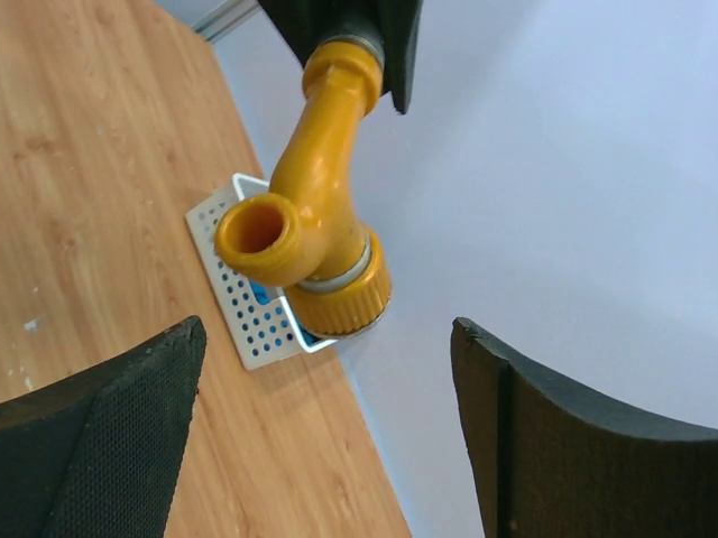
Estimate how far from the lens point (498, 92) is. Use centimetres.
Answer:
70.8
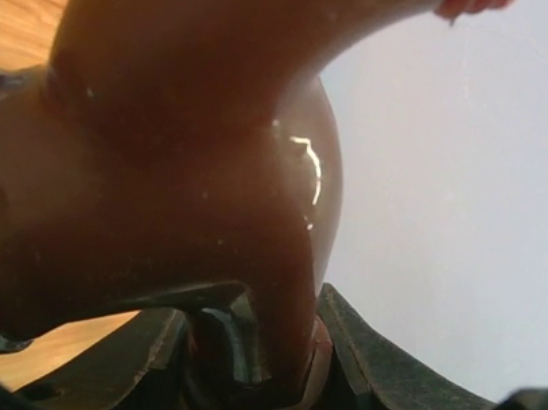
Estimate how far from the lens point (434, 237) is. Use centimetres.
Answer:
80.5
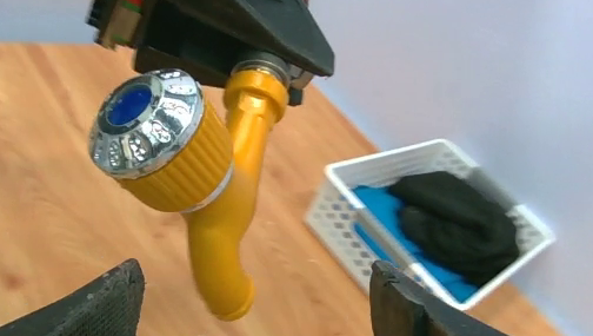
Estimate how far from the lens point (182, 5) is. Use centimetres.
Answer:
19.5
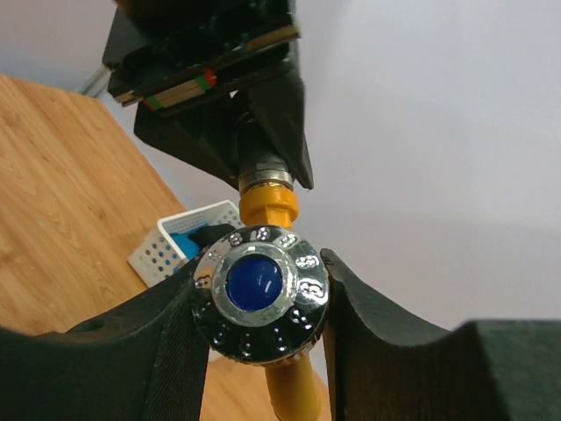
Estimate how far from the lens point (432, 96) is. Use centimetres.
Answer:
68.3
